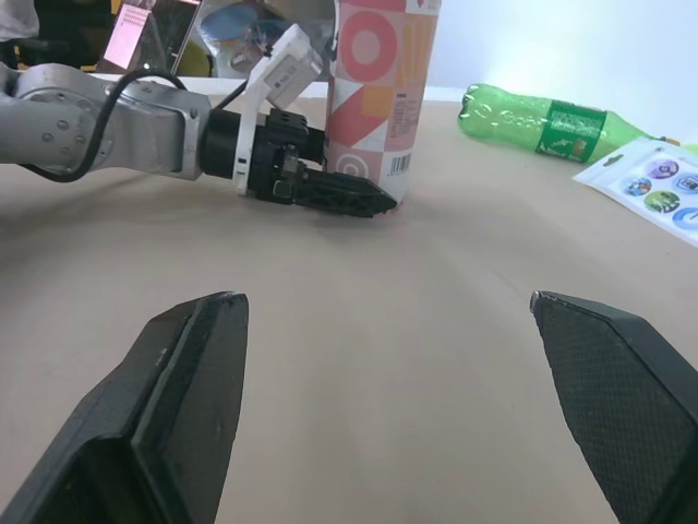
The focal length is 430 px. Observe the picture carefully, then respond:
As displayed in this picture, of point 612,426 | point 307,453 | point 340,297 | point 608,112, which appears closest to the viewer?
point 612,426

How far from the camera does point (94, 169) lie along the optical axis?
0.27 metres

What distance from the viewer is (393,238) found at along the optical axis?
0.29 m

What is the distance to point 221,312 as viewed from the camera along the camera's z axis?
8.0 centimetres

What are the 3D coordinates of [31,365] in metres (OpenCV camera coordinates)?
(-0.129, 0.042, 0.171)

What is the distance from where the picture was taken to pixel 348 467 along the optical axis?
0.14m

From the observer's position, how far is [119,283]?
21.9cm

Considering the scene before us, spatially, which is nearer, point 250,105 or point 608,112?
point 250,105

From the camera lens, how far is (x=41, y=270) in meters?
0.22

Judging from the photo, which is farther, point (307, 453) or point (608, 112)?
point (608, 112)

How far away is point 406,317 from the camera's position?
0.715 feet

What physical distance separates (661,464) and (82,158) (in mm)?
303

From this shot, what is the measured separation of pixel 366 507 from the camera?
0.13 metres

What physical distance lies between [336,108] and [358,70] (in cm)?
3.0

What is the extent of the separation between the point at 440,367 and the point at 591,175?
1.128ft

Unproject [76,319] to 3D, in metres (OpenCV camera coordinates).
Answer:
(-0.125, 0.026, 0.194)

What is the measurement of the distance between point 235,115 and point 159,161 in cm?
6.0

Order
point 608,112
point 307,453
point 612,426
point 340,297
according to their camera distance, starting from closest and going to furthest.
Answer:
point 612,426 < point 307,453 < point 340,297 < point 608,112

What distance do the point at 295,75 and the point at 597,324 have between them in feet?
0.81

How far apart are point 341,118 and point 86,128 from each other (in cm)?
15.6

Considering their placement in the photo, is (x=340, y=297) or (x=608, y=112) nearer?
(x=340, y=297)

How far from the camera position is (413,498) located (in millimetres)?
136

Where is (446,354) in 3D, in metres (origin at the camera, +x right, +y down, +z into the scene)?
(0.045, 0.042, 0.197)
